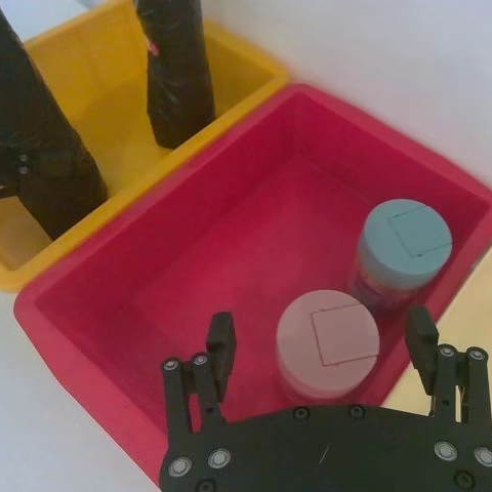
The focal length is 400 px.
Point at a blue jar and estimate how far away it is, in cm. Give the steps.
Position in the image: (405, 241)
Endpoints: (364, 227), (429, 282)
Apparent size = √((429 - 364)² + (282 - 227)²) = 85 px
Actual size ≈ 4.6 cm
Depth = focal length × actual size / apparent size = 400 × 4.6 / 85 = 21.6 cm
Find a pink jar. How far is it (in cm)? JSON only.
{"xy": [328, 343], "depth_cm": 19.0}
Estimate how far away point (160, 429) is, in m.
0.180
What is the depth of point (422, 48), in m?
0.241
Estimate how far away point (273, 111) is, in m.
0.288
